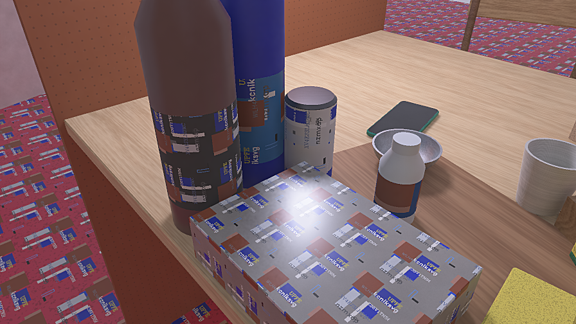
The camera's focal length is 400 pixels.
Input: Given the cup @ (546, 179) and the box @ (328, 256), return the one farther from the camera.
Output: The cup
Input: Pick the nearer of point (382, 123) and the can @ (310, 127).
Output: The can @ (310, 127)
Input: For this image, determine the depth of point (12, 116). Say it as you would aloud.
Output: Two hundred twenty centimetres
